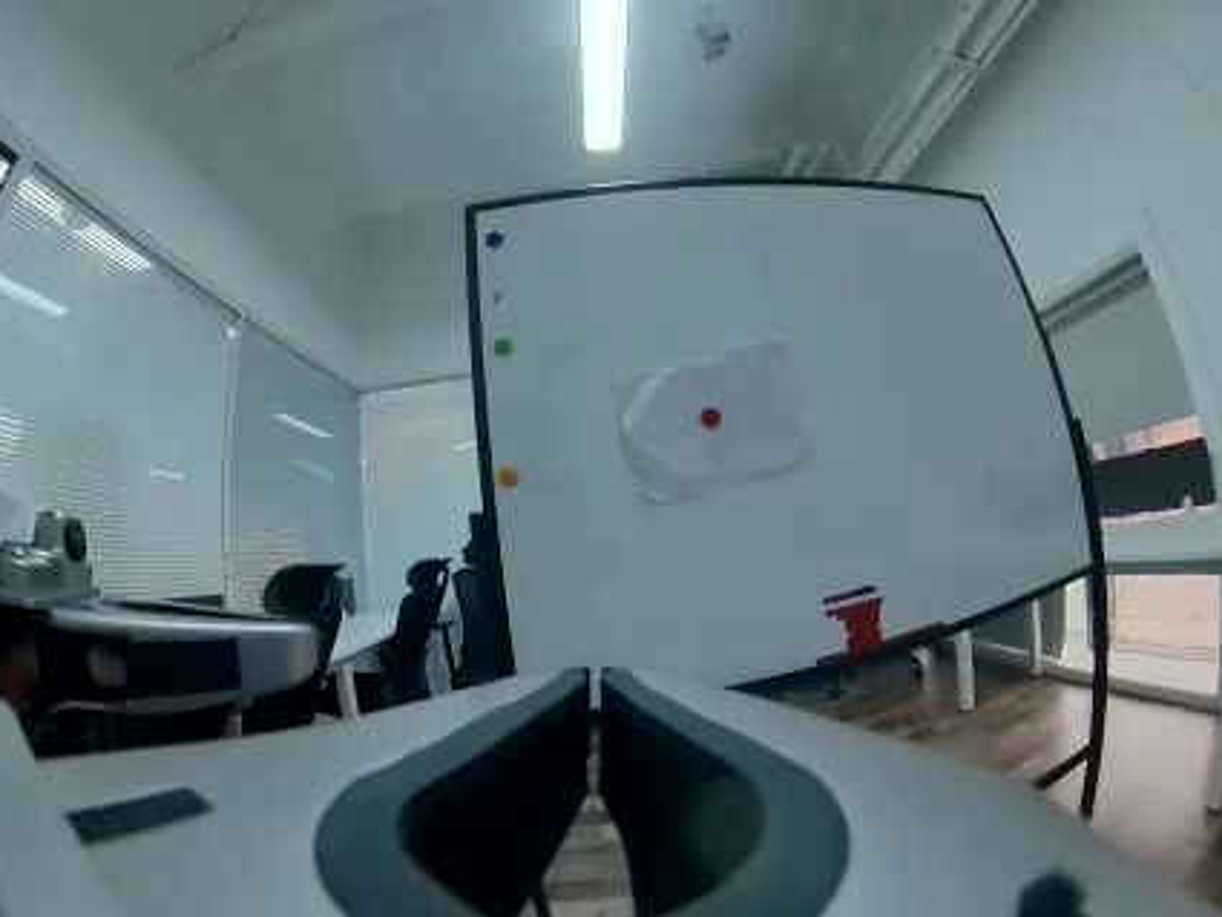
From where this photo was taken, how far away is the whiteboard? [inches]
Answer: about 24.7 inches
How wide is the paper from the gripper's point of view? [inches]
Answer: about 7.9 inches
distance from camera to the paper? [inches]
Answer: about 25.6 inches
